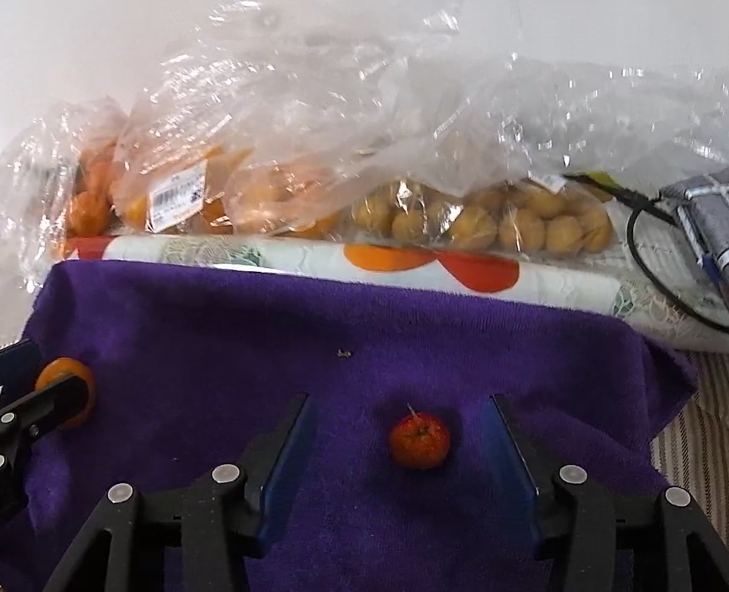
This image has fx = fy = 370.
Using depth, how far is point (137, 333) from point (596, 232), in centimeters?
27.1 centimeters
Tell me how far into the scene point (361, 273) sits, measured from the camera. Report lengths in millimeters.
165 millimeters
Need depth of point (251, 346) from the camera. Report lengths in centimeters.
17.5 centimeters
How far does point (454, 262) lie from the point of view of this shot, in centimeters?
16.7 centimeters
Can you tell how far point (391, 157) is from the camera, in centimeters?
17.6 centimeters
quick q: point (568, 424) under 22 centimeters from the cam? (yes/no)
yes
